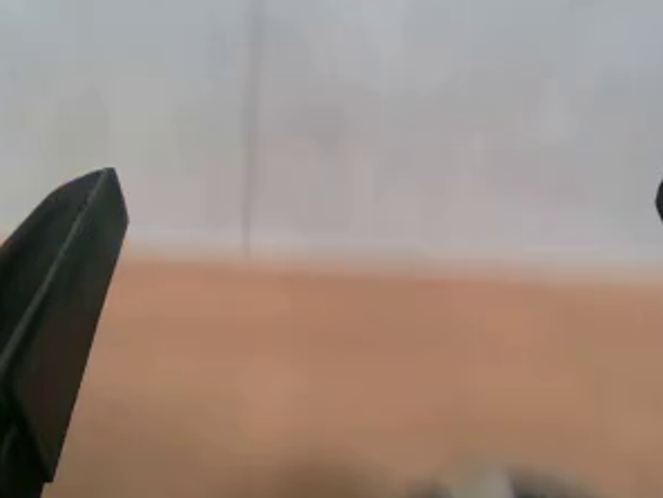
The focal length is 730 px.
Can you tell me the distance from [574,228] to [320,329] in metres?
0.339

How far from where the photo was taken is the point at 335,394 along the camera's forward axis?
0.589 m

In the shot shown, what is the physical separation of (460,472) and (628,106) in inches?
16.20

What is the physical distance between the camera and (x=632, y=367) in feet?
2.243

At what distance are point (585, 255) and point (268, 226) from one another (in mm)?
359

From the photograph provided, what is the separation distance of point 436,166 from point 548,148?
117 mm

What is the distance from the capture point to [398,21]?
2.149ft

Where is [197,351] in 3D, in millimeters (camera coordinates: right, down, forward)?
(-111, 85, 608)

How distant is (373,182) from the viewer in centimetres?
75.6

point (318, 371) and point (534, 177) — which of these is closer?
point (318, 371)

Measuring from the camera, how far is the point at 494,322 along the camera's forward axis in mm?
707

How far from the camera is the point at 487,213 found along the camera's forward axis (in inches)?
31.10

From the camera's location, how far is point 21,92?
673mm

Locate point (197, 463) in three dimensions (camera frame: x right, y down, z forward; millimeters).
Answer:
(-94, 150, 515)

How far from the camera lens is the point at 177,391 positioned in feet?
1.861

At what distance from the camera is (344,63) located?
677mm

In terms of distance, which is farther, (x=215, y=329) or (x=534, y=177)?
(x=534, y=177)

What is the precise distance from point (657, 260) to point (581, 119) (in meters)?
0.219

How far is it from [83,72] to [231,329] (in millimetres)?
274

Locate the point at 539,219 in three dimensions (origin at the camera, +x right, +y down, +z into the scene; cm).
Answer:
(23.1, -3.3, 80.1)
